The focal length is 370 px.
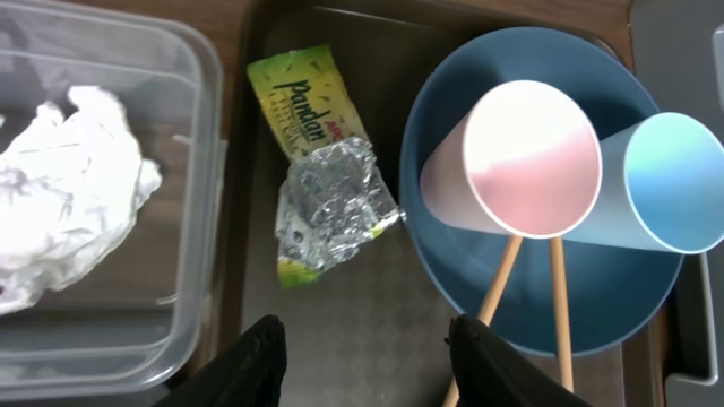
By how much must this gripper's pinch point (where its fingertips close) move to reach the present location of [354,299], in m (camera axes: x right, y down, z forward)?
(-0.006, 0.026, 0.138)

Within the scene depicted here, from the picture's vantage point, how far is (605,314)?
23.1 cm

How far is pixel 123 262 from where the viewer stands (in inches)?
8.15

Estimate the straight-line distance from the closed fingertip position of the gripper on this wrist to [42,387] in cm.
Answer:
10.4

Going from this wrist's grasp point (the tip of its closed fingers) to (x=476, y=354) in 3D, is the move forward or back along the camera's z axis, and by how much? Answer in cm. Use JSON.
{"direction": "back", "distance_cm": 2.4}

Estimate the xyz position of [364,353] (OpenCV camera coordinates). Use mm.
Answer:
(0, 93, 229)

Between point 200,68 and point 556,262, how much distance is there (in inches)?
8.35

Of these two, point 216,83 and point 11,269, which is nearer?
point 216,83

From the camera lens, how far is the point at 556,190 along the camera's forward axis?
18.7 centimetres

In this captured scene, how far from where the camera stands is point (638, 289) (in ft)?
0.775

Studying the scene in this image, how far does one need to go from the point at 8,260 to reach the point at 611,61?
1.193 feet

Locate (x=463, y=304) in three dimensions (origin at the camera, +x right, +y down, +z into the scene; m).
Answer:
(0.055, 0.056, 0.206)

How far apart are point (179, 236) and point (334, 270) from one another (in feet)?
0.310

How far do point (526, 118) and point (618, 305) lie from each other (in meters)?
0.142

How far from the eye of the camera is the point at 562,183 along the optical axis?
18.6cm

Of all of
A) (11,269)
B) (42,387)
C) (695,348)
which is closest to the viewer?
(42,387)

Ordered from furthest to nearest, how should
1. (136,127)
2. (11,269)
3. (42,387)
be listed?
(136,127) → (11,269) → (42,387)

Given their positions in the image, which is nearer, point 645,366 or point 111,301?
point 111,301

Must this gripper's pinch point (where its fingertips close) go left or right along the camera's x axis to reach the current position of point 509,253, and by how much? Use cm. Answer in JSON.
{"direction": "right", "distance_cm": 8.5}

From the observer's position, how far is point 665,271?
234 millimetres

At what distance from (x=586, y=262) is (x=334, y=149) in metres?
0.197

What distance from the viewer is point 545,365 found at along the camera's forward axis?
0.255 m

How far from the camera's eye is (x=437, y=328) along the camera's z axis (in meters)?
0.242

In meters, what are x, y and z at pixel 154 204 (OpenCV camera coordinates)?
(-0.124, 0.000, 0.215)

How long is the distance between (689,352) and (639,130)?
19.4cm

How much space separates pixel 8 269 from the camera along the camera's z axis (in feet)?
0.559
